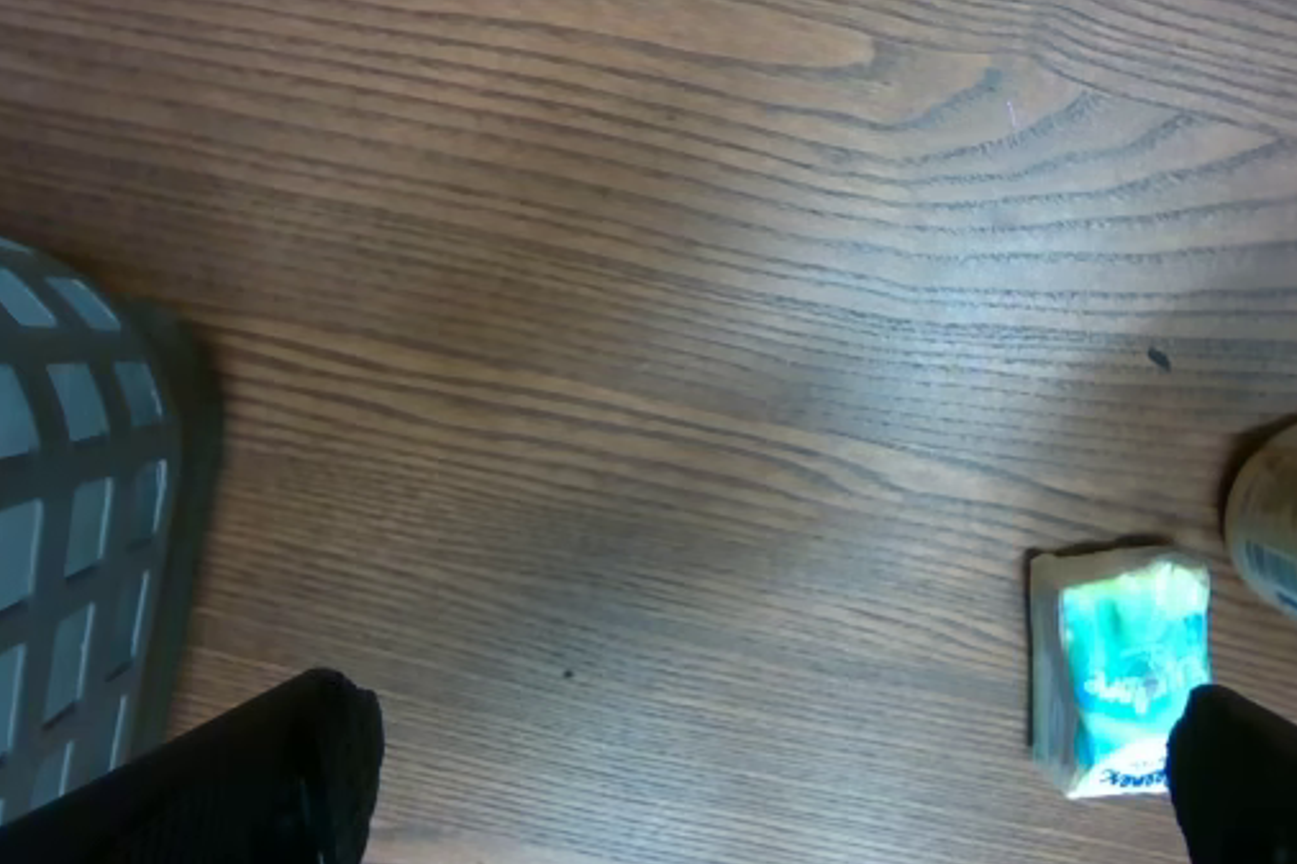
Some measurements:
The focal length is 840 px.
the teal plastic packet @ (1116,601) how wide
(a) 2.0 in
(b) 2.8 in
(a) 2.0 in
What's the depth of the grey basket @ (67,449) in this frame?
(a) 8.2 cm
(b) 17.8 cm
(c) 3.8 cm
(b) 17.8 cm
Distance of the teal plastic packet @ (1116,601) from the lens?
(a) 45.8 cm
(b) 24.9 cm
(b) 24.9 cm
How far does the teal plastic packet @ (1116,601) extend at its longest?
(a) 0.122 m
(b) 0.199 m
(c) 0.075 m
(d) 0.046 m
(c) 0.075 m
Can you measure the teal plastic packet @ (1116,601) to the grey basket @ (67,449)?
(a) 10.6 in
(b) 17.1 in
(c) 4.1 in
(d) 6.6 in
(a) 10.6 in
